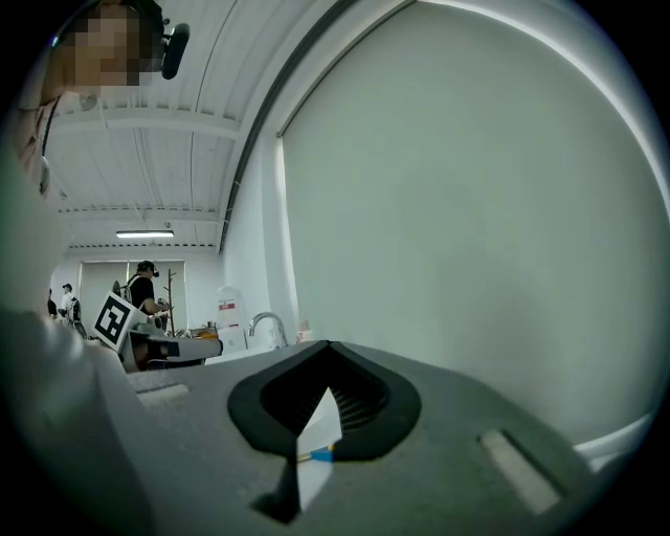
how far behind point (438, 336), depth-wise, is point (242, 298)? 1185 millimeters
How far is point (395, 198) from me, looking through this camera? 456 millimeters
What's the camera's distance to point (304, 253)? 854 millimeters
